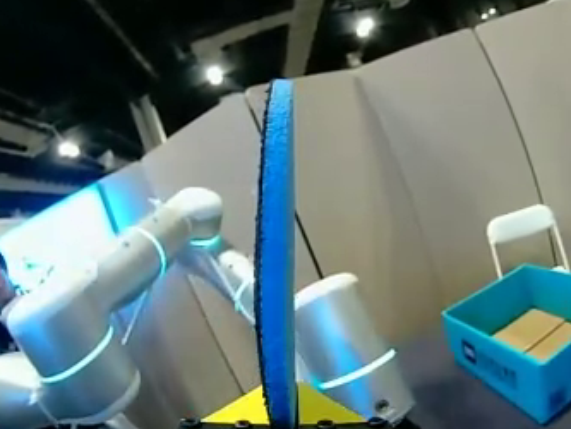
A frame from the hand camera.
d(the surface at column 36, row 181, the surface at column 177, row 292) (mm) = 3993
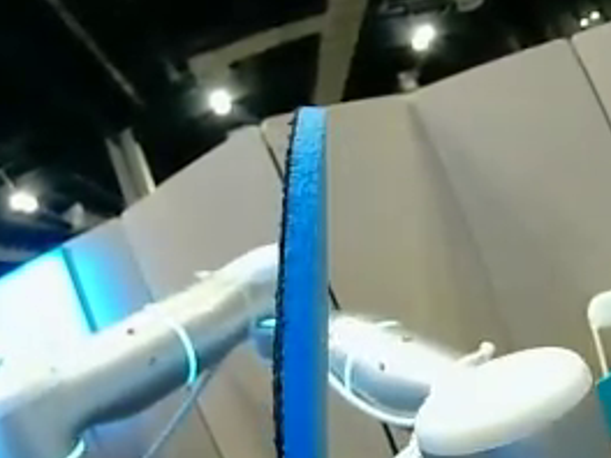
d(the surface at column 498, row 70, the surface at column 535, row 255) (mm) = 834
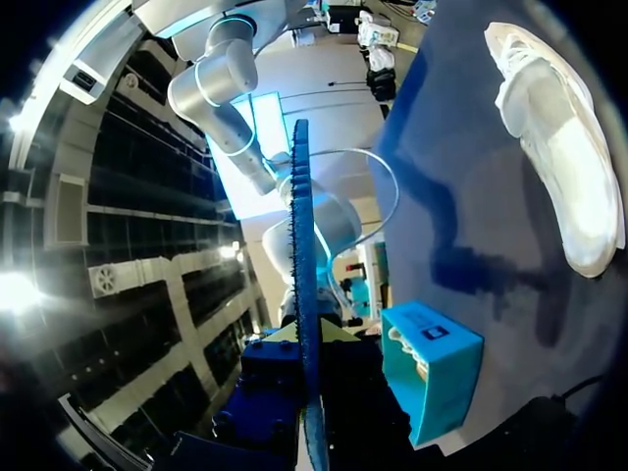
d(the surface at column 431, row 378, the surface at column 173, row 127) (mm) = 5795
